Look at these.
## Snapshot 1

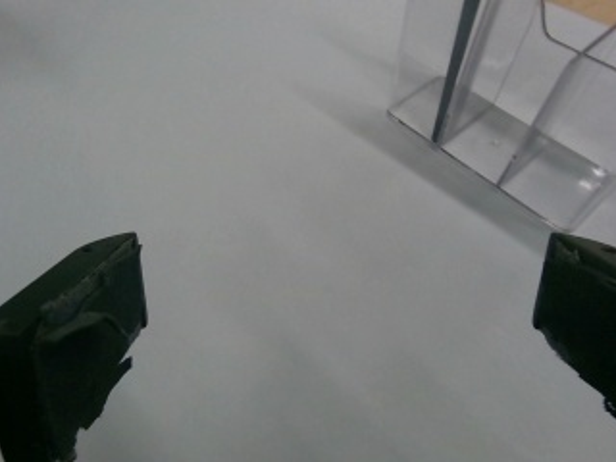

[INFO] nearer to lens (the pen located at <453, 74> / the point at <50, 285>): The point at <50, 285>
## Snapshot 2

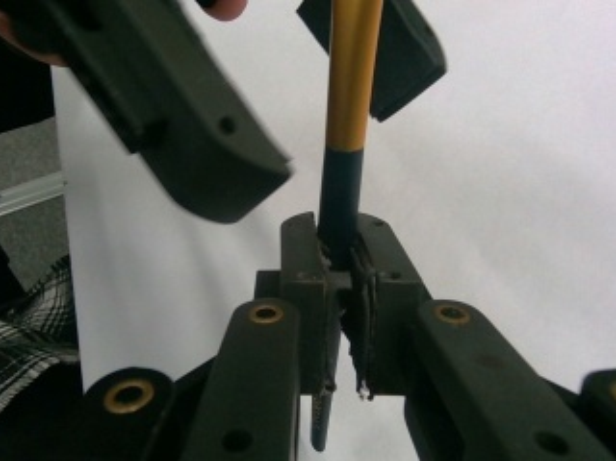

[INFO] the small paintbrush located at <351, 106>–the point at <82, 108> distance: 11 inches
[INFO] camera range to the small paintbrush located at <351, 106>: 3 inches
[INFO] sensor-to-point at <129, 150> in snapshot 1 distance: 10 inches
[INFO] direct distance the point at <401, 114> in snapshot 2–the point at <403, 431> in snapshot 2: 7 inches
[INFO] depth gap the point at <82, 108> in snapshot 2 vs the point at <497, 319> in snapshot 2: 4 inches
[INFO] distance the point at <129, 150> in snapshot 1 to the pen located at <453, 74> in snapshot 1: 8 inches
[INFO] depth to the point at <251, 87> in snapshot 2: 12 inches
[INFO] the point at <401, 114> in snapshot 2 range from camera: 11 inches
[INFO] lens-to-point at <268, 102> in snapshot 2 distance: 11 inches
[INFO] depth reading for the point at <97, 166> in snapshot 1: 10 inches
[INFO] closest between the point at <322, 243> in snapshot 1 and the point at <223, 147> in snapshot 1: The point at <322, 243> in snapshot 1
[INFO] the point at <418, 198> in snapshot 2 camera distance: 9 inches
